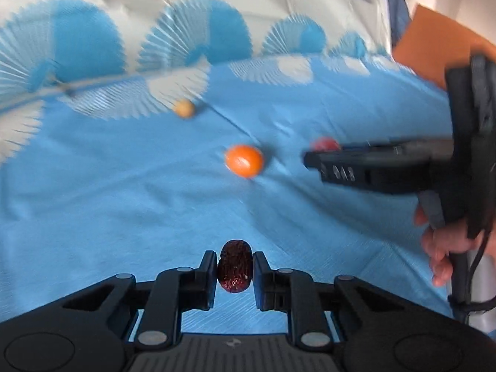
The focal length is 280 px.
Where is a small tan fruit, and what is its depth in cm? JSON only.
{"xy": [184, 108], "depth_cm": 36.2}
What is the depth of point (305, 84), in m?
0.537
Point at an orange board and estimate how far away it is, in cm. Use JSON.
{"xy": [441, 42], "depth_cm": 84.9}
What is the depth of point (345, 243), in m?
0.245
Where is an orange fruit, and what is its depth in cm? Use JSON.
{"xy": [245, 160], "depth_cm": 29.1}
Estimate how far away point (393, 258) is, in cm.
23.3
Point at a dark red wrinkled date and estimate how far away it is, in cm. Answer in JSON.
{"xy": [234, 265], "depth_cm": 13.3}
